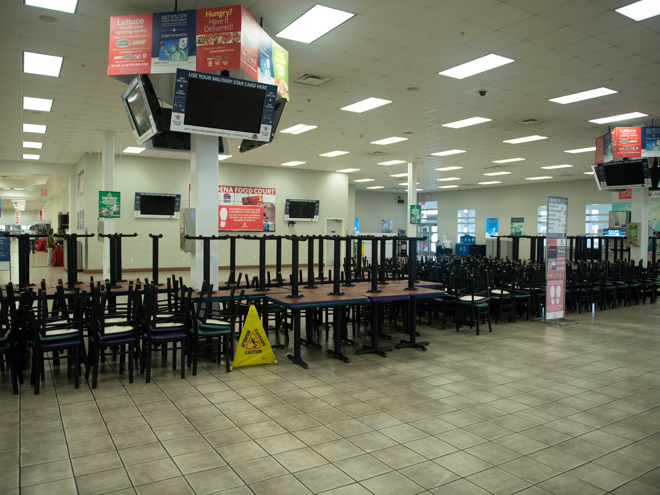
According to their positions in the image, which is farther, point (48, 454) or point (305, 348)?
point (305, 348)

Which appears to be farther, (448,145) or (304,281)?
(448,145)

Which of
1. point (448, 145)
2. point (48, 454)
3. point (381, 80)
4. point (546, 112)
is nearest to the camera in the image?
point (48, 454)

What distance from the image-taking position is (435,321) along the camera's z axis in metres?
8.62

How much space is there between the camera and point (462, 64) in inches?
272

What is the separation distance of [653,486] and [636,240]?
1219cm

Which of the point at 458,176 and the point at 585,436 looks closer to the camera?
the point at 585,436

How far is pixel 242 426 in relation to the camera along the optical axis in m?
3.70

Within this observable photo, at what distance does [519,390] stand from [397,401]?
1357 mm

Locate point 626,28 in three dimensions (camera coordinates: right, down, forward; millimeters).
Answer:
(3624, -2677, 5608)

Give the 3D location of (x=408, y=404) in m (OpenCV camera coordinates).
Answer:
(0.73, 1.46, 4.24)

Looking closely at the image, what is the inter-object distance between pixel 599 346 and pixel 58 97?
32.9 feet

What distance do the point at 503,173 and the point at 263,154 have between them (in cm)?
1015

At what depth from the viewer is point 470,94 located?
827 cm

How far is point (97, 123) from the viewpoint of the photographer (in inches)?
407

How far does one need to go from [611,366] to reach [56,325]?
6.35 metres

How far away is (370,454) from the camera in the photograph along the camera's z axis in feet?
10.7

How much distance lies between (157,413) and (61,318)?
5.74 feet

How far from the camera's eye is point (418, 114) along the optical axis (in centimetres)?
965

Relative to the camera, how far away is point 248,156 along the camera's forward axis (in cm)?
1485

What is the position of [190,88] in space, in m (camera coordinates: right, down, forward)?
(-1.57, -1.78, 5.07)

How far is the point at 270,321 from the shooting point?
8.96 metres

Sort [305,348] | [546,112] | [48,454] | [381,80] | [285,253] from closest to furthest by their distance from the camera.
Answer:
[48,454] < [305,348] < [381,80] < [546,112] < [285,253]
